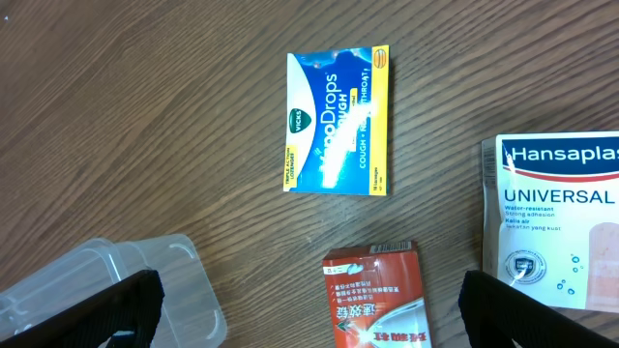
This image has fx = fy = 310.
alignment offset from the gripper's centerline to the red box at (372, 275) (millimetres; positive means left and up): (-47, -91)
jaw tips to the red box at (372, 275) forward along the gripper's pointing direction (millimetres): 104
